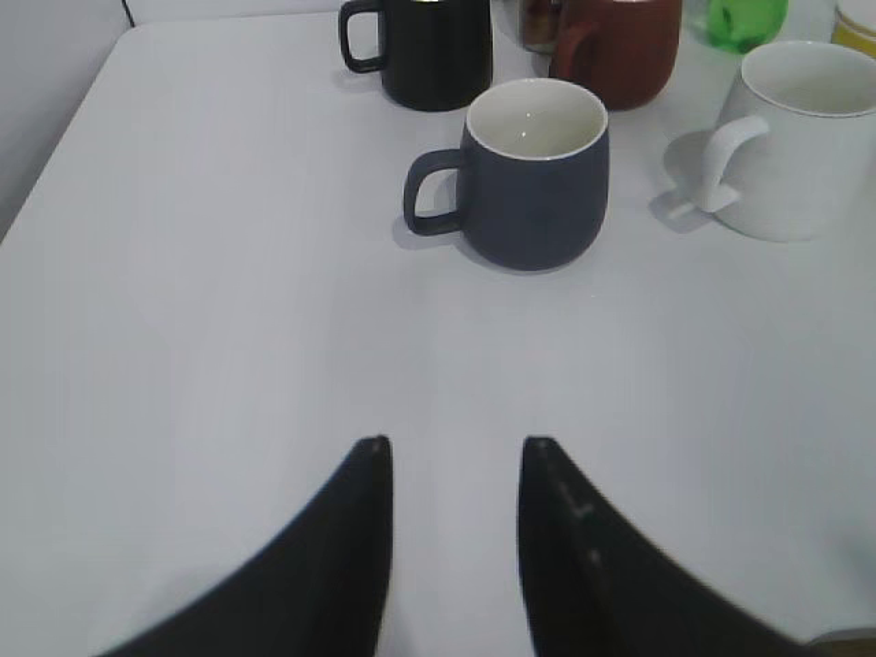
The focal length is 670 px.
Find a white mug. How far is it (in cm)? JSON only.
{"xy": [789, 156], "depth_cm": 37.0}
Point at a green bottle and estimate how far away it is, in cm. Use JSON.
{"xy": [741, 26], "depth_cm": 55.2}
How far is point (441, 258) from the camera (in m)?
0.409
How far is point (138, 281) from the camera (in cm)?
40.6
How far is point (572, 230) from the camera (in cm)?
37.2
